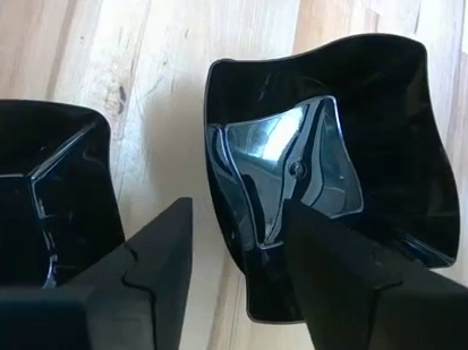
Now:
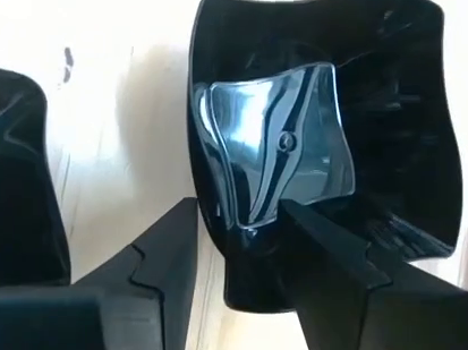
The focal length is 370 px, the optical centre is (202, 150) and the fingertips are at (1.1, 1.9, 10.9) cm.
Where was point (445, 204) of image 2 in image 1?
[445, 217]
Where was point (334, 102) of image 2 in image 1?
[338, 131]
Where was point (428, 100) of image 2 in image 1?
[419, 123]
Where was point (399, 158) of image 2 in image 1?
[399, 177]
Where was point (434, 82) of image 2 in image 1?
[423, 107]
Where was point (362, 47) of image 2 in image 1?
[358, 81]
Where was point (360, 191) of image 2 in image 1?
[369, 209]
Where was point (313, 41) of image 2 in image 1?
[315, 77]
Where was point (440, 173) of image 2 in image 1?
[437, 189]
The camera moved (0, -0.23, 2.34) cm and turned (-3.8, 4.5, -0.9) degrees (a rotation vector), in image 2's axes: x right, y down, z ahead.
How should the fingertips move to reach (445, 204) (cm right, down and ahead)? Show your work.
Same point in image 1: (445, 217)
Lens distortion: small
Without the rotation = (445, 217) rotated by (3.8, -4.5, 0.9) degrees = (402, 193)
Shift in x = 402 - 445 = -43 px
Pixels from centre = 402 - 202 = 200 px
Depth = (focal length * move right - pixels from centre * move ahead) / shift = (370 * 0 - 200 * 2.34) / (-43) = (0 - 468) / (-43) = -468 / (-43) = 10.9 cm
Right of the camera = (x - centre x) * depth / focal length = (445 - 202) * 10.9 / 370 = 7.2 cm
Down from the camera = (y - centre y) * depth / focal length = (204 - 150) * 10.9 / 370 = 1.6 cm
From the fingertips = (right, down, depth) - fingertips = (7.2, 1.6, 10.9) - (1.1, 1.9, 10.9) = (6.1, -0.3, 0.0) cm
Between the fingers? no
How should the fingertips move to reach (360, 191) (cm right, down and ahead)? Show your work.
Same point in image 1: (369, 209)
Lens distortion: small
Without the rotation = (369, 209) rotated by (3.8, -4.5, 0.9) degrees = (333, 185)
Shift in x = 333 - 360 = -27 px
Pixels from centre = 333 - 202 = 131 px
Depth = (focal length * move right - pixels from centre * move ahead) / shift = (370 * 0 - 131 * 2.34) / (-27) = (0 - 306.54) / (-27) = -306.54 / (-27) = 11.4 cm
Right of the camera = (x - centre x) * depth / focal length = (360 - 202) * 11.4 / 370 = 4.9 cm
Down from the camera = (y - centre y) * depth / focal length = (191 - 150) * 11.4 / 370 = 1.3 cm
From the fingertips = (right, down, depth) - fingertips = (4.9, 1.3, 11.4) - (1.1, 1.9, 10.9) = (3.8, -0.6, 0.5) cm
Between the fingers? maybe
